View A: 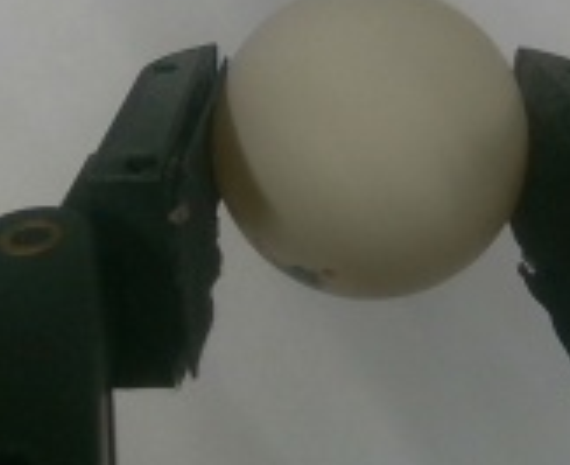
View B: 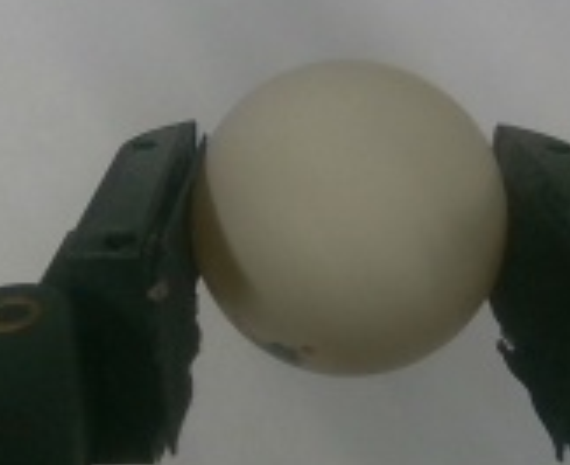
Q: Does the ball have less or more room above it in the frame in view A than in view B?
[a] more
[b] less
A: b
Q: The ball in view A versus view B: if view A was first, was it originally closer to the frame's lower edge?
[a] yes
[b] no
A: b
